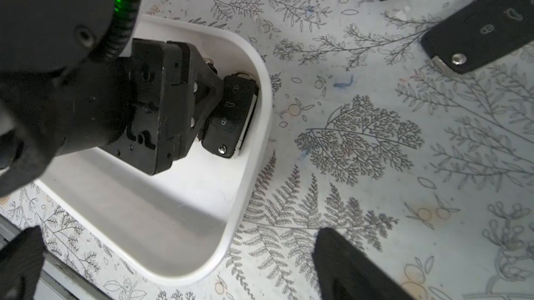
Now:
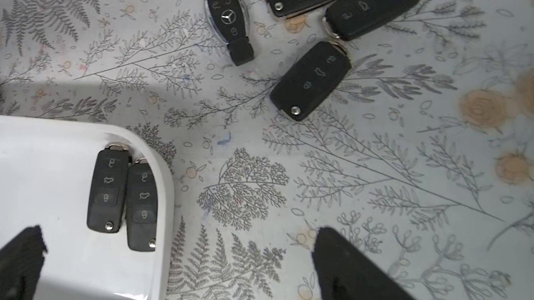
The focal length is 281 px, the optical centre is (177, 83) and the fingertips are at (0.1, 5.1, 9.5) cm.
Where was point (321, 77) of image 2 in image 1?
[514, 21]
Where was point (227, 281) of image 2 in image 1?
[314, 230]
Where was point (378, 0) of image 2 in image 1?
out of view
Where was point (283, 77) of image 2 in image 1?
[444, 21]
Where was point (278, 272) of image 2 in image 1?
[381, 240]
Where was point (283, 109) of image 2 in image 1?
[438, 56]
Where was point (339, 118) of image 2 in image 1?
[527, 83]
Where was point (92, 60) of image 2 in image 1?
out of view
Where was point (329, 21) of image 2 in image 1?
out of view
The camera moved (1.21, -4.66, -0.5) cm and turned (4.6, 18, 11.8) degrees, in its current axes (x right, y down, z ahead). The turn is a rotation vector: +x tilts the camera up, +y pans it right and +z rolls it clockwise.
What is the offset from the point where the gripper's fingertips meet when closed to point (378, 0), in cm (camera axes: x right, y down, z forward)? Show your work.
In image 1: out of view, so can't triangulate
Depth ≈ 22.2 cm
Right of the camera ≈ 15.9 cm
Down from the camera ≈ -6.2 cm
Offset = (right, down, depth) − fingertips = (15.9, -6.2, 22.2) − (0.1, 5.1, 9.5) = (15.8, -11.3, 12.7) cm
If I closed now, would that point be between the fingertips? no
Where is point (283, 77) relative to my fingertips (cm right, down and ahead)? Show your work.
In image 1: (444, 21)
Lens distortion: small
Corrected for the turn = (444, 21) rotated by (-4.6, -18, -11.8) degrees = (297, 20)
Disparity in y = 20 − 77 = -57 px
Pixels from centre = 20 − 83 = -63 px
Depth = (focal length × move down − pixels from centre × move ahead) / disparity = (281 × (-4.66) − (-63) × (-0.5)) / (-57) = (-1309.46 − 31.5) / (-57) = -1340.96 / (-57) = 23.5 cm
Right of the camera = (x − centre x) × depth / focal length = (283 − 177) × 23.5 / 281 = 8.9 cm
Down from the camera = (y − centre y) × depth / focal length = (77 − 83) × 23.5 / 281 = -0.5 cm
Offset = (right, down, depth) − fingertips = (8.9, -0.5, 23.5) − (0.1, 5.1, 9.5) = (8.8, -5.6, 14.0) cm
If I closed now, would that point be between the fingertips? no
